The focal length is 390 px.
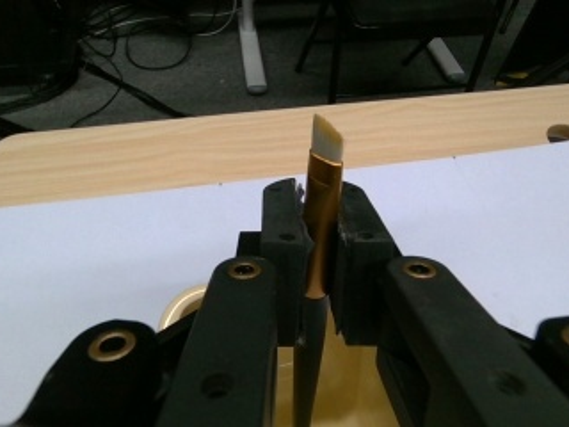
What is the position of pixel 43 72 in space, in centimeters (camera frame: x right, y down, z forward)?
(-80.3, -47.1, 128.0)

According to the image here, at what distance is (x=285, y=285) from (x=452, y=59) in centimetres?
162.1

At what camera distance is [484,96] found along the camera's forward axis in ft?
1.357

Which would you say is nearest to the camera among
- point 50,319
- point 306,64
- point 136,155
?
point 50,319

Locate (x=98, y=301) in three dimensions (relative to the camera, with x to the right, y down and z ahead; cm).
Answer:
(-11.9, 5.6, 24.6)

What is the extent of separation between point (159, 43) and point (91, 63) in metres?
0.266

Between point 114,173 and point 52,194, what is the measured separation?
0.051m

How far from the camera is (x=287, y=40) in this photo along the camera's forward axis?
1.569 metres

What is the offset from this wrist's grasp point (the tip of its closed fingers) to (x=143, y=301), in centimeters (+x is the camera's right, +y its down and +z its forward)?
(-9.6, 6.1, 14.0)

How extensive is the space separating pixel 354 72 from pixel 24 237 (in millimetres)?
1366

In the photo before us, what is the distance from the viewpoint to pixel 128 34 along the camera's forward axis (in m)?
1.553

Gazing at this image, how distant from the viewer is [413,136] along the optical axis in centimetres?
37.4

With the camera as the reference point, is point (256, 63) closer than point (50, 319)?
No

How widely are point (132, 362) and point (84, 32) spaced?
179.7 centimetres

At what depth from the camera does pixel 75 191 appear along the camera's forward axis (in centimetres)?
32.1

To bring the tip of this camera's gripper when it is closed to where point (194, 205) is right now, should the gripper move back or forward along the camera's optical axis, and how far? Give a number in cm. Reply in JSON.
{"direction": "forward", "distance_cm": 18.4}

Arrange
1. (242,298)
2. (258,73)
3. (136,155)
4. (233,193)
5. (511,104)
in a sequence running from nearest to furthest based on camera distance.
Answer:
1. (242,298)
2. (233,193)
3. (136,155)
4. (511,104)
5. (258,73)

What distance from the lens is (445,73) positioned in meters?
1.421

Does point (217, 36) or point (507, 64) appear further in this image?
point (217, 36)

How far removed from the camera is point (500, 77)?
1426 millimetres

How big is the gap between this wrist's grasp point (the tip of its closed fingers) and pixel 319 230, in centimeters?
1.6

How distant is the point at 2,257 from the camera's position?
0.262m

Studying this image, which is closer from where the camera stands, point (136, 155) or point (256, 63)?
point (136, 155)

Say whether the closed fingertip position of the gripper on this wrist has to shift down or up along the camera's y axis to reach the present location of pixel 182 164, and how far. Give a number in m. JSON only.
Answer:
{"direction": "up", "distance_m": 0.039}

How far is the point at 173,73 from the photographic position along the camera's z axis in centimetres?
141.9

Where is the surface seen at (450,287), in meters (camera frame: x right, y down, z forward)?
(0.030, 0.013, 0.069)

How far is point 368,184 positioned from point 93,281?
0.699 feet
